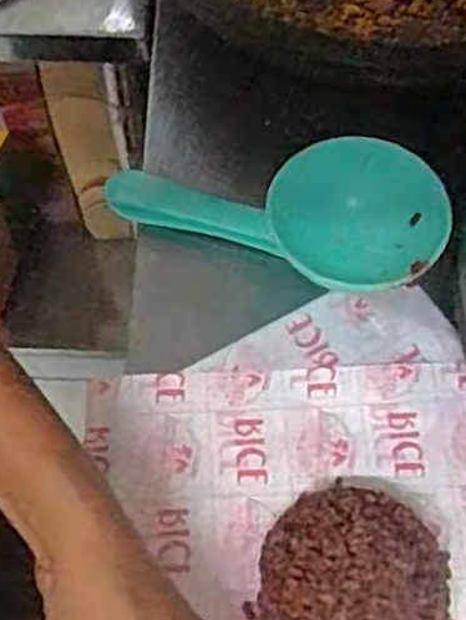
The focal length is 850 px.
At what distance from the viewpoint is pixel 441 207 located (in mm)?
469

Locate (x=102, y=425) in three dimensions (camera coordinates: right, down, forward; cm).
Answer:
(-7.2, 6.3, 46.8)

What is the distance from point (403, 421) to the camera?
0.469m

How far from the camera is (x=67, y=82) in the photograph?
964mm

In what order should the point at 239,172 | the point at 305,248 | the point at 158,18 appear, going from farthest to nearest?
1. the point at 239,172
2. the point at 158,18
3. the point at 305,248

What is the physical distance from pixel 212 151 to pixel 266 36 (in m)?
0.129

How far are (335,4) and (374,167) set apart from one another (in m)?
0.129

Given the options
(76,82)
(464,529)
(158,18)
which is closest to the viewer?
(464,529)

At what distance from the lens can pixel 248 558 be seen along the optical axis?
439mm

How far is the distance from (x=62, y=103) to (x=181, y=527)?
69.3cm

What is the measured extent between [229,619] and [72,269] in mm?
934

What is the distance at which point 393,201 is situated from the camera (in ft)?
1.548

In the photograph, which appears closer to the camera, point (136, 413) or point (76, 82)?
point (136, 413)

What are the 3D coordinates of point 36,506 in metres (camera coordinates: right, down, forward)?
(-0.081, 0.080, 0.350)

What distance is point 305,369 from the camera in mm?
482

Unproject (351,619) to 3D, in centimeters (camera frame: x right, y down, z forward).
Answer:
(5.3, 13.7, 38.6)

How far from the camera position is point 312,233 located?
19.29 inches

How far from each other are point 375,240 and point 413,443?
0.114 m

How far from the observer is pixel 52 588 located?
356 mm

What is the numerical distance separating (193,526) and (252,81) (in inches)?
11.49

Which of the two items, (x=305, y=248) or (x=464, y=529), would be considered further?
(x=305, y=248)

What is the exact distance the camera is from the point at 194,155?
0.645 meters
